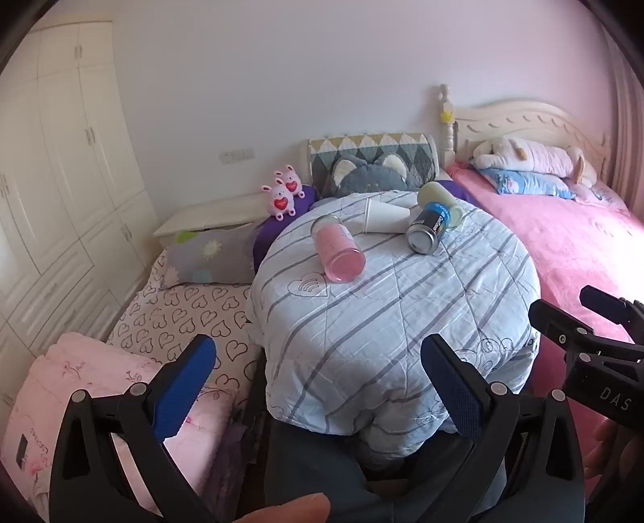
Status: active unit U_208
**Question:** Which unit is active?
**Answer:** U_208

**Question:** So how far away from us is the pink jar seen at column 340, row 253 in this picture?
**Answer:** approx. 378 mm

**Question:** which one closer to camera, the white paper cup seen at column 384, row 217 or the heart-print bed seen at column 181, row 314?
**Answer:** the white paper cup

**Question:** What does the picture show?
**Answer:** Black grippers face a few cups and containers lying on a striped quilted cover in a bedroom.

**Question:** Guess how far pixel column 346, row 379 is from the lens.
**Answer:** approx. 305 mm

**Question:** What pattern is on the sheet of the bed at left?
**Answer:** It has dark heart outlines on a pale background.

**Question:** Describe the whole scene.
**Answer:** A bedroom has white wardrobes along the left and beds with pillows and soft toys. In the middle, a striped quilted cover holds a pink container, a white cup, a can and a pale green cup. Black gripper jaws with blue pads reach in from the lower edge.

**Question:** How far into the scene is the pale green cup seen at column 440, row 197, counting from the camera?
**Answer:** approx. 485 mm

